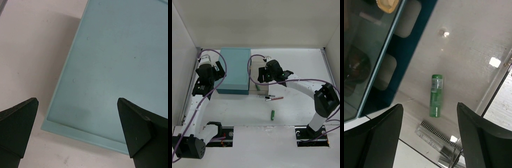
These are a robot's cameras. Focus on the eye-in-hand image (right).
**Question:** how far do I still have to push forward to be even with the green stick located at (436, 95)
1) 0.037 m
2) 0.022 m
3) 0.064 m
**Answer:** 3) 0.064 m

